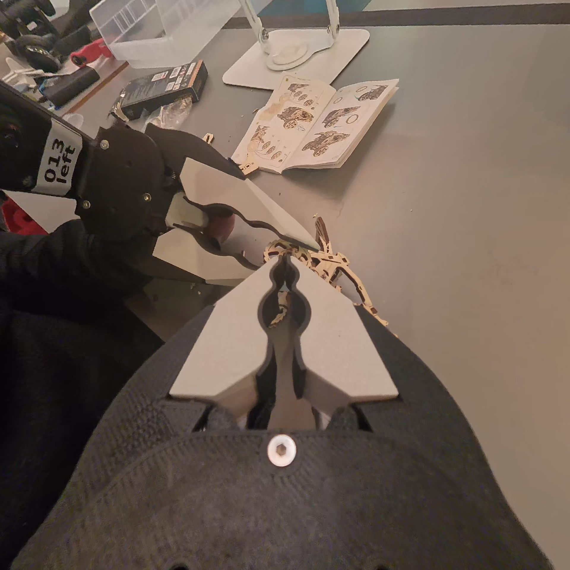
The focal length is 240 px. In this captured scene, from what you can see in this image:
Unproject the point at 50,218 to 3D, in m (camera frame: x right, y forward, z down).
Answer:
(-0.389, 0.397, -0.110)

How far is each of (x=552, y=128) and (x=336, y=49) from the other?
1.075ft

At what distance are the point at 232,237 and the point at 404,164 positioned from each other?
0.688 ft

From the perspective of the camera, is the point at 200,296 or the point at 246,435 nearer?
the point at 246,435

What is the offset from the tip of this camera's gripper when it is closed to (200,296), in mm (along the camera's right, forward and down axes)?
(-92, 105, 27)

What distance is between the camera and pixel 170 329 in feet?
0.821

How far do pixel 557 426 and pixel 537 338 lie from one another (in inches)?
2.19

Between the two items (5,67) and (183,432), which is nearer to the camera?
(183,432)

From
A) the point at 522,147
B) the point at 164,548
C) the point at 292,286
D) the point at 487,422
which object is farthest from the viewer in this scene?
the point at 522,147

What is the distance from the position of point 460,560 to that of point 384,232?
0.231 m

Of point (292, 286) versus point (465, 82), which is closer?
point (292, 286)

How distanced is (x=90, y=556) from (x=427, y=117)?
39.9 cm

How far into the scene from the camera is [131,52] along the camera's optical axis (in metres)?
0.530

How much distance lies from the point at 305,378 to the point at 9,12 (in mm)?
1433

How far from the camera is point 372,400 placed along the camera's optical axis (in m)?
0.063

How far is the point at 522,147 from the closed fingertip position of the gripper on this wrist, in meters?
0.277

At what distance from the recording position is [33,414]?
0.169m

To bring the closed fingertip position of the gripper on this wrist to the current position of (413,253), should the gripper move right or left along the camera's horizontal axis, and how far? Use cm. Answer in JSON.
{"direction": "right", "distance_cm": 11.8}

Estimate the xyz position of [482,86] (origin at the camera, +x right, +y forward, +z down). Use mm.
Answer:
(233, 282, -234)

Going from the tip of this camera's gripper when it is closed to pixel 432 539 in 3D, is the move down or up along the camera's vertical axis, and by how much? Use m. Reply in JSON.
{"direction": "down", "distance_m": 0.056}

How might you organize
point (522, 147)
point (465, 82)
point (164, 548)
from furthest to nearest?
point (465, 82), point (522, 147), point (164, 548)

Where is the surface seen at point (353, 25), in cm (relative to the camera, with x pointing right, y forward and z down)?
(11.9, 41.5, -45.0)

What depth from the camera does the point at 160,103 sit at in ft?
1.449

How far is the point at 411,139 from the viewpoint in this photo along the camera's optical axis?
0.277 metres

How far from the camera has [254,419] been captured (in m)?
0.194

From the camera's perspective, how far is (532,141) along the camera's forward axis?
0.776 ft

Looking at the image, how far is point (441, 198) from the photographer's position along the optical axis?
0.236 m
